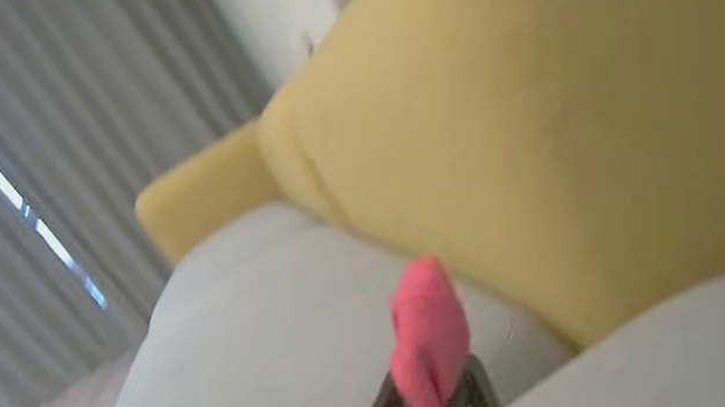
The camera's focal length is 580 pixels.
Where along the depth axis is the spot at 173,191, counting from the camera?
(A) 2.62 m (B) 0.59 m (C) 1.25 m (D) 5.51 m
A
At what distance from the camera does the spot at 110,104 appear?
(A) 2.01 m (B) 5.61 m (C) 3.36 m (D) 9.37 m
C
Is the spot at 226,290 further away from the camera than the spot at 185,97?
(A) Yes (B) No
B
